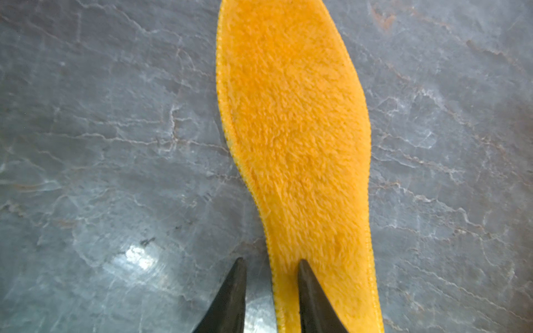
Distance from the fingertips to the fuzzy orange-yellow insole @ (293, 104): 3.1 inches.
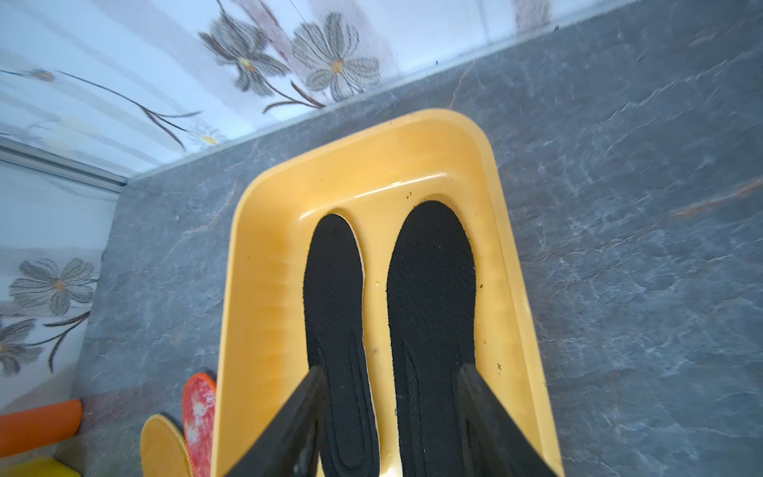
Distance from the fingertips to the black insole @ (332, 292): 7.3 inches.
